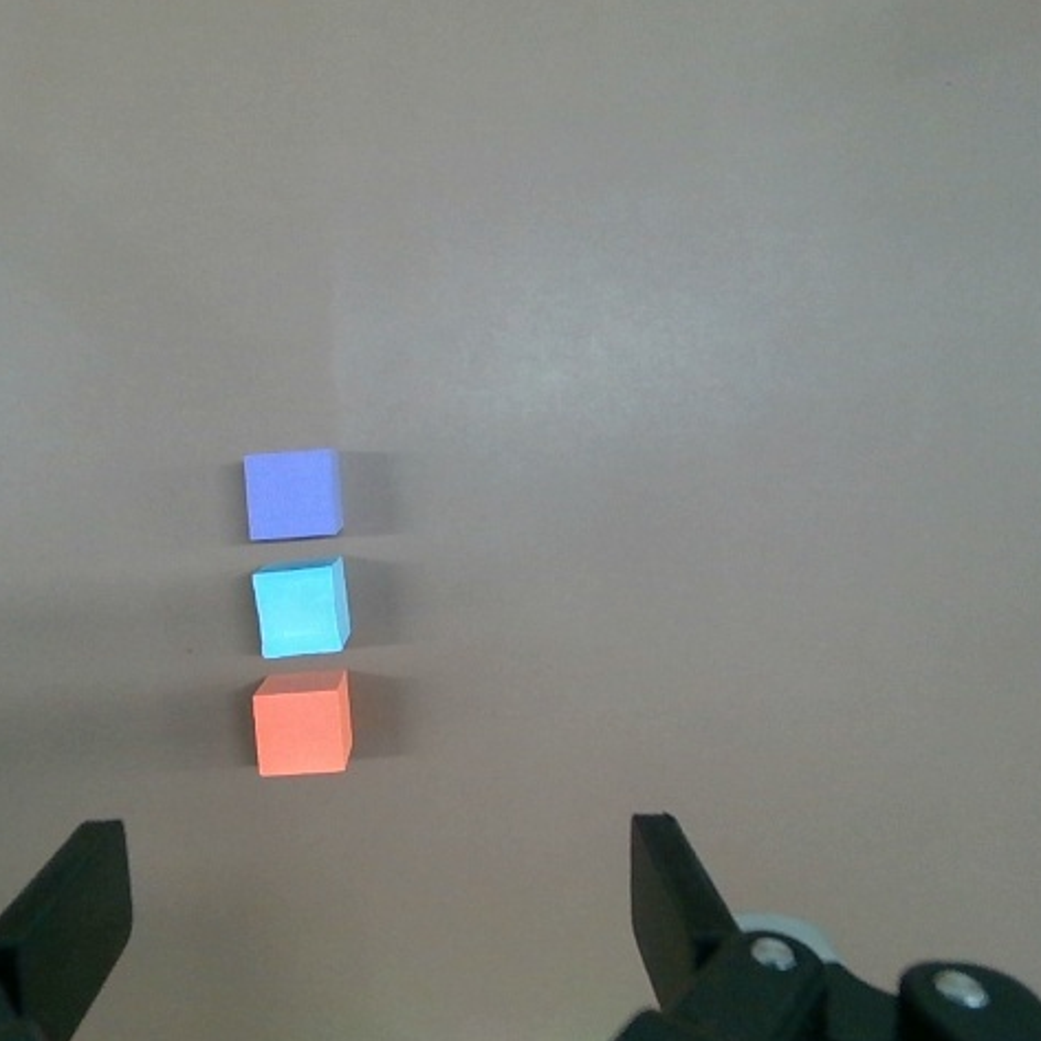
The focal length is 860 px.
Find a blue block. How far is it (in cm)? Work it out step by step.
Pixel: (302, 595)
Edge pixels: (297, 561), (308, 653)
Apparent size = sqrt((308 - 297)^2 + (653 - 561)^2) = 93 px
Real size ≈ 6.6 cm
Distance = focal length * real size / apparent size = 860 * 6.6 / 93 = 61.0 cm
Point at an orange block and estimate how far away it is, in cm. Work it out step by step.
Pixel: (302, 709)
Edge pixels: (257, 727), (351, 719)
Apparent size = sqrt((351 - 257)^2 + (727 - 719)^2) = 94 px
Real size ≈ 6.8 cm
Distance = focal length * real size / apparent size = 860 * 6.8 / 94 = 62.2 cm
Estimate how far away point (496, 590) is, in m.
0.67
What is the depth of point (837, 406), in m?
0.65
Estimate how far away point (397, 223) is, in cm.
64.2
